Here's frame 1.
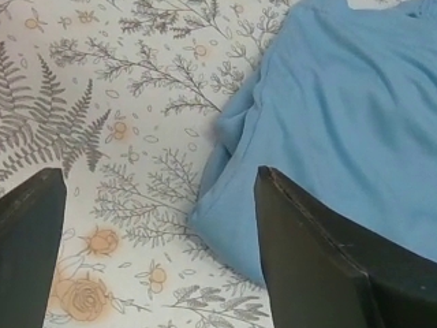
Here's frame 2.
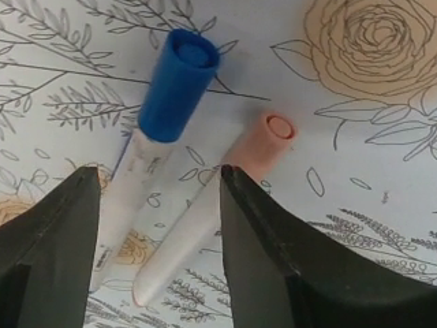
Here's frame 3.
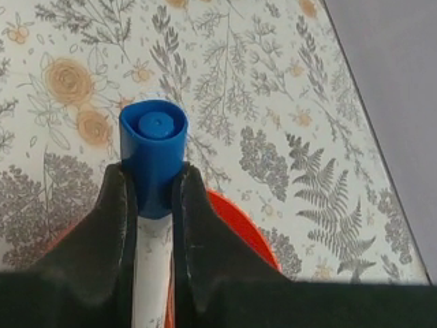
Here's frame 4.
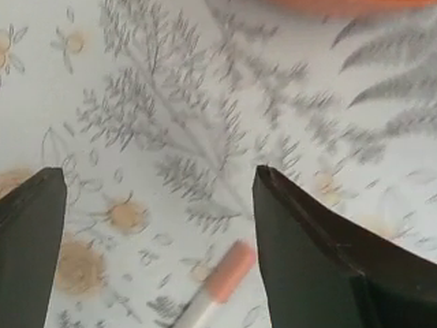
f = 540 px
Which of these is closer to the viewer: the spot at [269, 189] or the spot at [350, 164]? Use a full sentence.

Of the spot at [269, 189] and the spot at [350, 164], the camera is closer to the spot at [269, 189].

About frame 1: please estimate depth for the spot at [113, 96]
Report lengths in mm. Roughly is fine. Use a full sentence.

The z-distance from the camera to the spot at [113, 96] is 399 millimetres.

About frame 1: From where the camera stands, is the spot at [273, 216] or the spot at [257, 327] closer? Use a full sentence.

Between the spot at [257, 327] and the spot at [273, 216], the nearer to the camera turns out to be the spot at [273, 216].

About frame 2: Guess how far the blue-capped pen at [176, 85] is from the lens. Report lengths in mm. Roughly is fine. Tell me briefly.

The depth of the blue-capped pen at [176, 85] is 142 millimetres.

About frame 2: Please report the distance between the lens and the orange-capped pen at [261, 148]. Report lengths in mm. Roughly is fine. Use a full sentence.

The distance between the camera and the orange-capped pen at [261, 148] comes out to 167 millimetres.

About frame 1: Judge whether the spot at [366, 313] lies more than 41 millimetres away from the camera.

Yes.

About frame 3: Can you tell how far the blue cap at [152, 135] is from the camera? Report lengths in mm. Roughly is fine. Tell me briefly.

The depth of the blue cap at [152, 135] is 127 millimetres.

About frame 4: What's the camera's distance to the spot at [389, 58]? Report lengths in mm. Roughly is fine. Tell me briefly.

The spot at [389, 58] is at a depth of 268 millimetres.

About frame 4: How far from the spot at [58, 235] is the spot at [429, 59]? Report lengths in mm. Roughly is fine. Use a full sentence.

Between the spot at [429, 59] and the spot at [58, 235], the distance is 206 millimetres.

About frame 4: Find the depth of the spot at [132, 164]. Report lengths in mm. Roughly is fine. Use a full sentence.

The range from the camera to the spot at [132, 164] is 269 millimetres.

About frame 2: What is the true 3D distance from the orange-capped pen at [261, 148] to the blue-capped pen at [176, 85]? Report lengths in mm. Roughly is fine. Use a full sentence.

A string stretched from the orange-capped pen at [261, 148] to the blue-capped pen at [176, 85] would measure 38 millimetres.

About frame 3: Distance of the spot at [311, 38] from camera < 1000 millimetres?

Yes.

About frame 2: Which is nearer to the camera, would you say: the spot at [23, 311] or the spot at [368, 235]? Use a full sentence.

Looking at the spot at [23, 311] and the spot at [368, 235], what sits nearer the lens is the spot at [23, 311].

